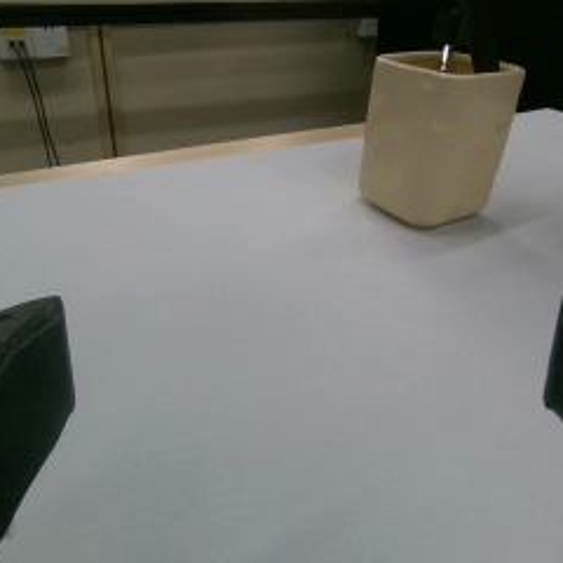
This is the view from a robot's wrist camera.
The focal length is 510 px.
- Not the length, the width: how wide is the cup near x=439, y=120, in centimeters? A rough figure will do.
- 9 cm
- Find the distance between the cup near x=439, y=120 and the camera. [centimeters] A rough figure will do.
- 32 cm
